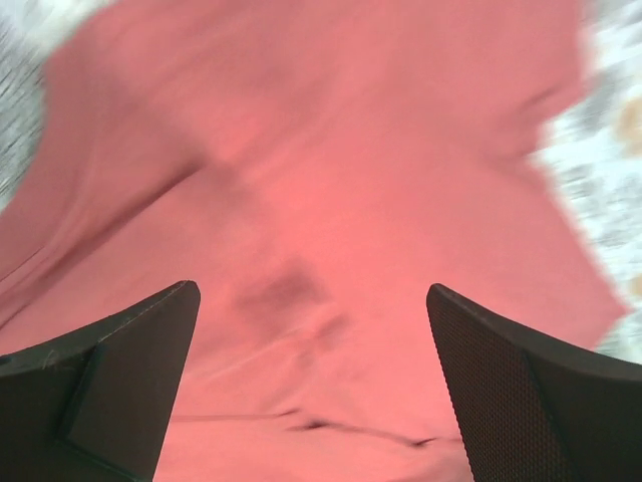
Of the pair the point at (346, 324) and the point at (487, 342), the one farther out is the point at (346, 324).
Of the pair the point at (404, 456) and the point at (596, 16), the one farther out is the point at (404, 456).
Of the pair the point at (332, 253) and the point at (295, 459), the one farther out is the point at (295, 459).
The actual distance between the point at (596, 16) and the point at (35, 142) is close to 406 mm.
